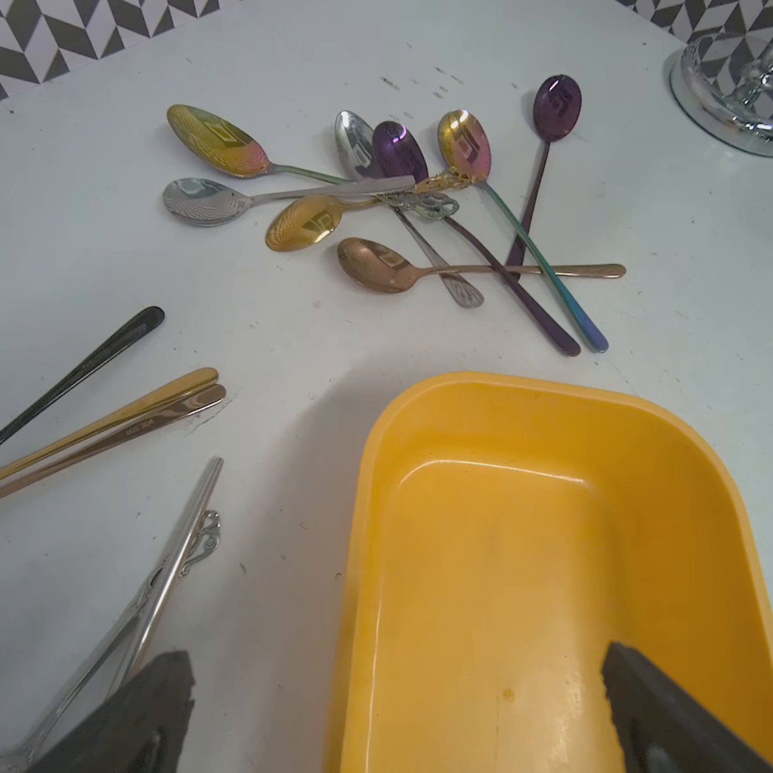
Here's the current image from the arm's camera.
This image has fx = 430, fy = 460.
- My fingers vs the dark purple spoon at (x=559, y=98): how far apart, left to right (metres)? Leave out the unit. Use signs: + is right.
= 0.164
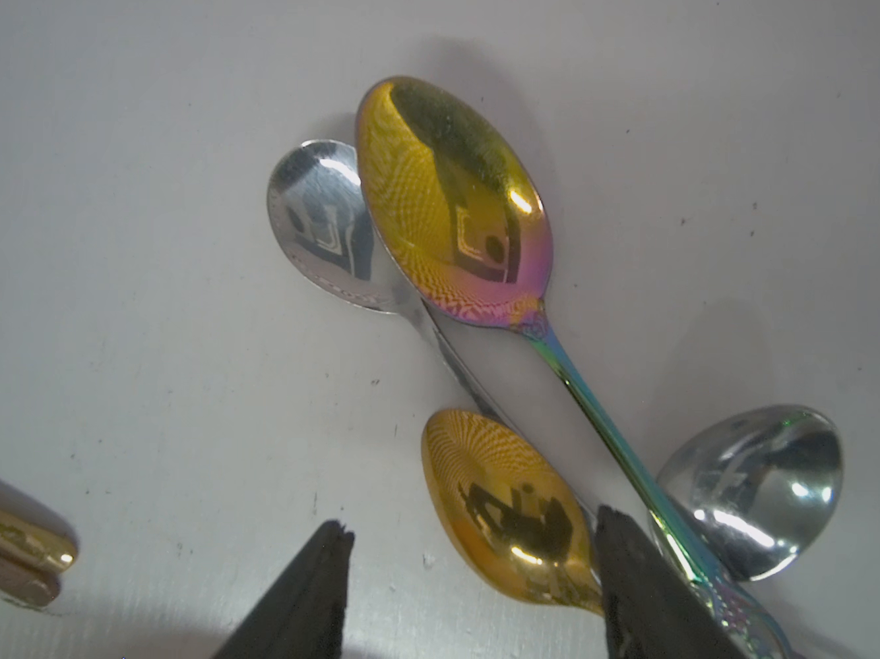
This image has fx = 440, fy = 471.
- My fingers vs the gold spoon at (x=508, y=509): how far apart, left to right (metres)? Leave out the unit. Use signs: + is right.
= 0.013
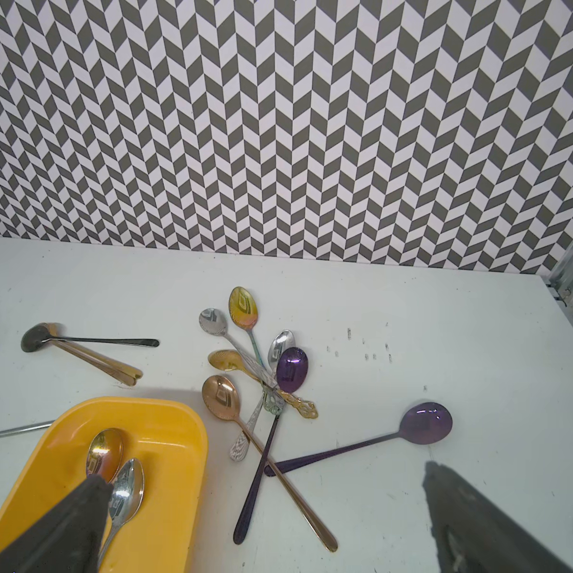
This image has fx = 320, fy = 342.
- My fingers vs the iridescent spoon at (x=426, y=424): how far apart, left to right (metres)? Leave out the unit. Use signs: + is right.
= 0.197
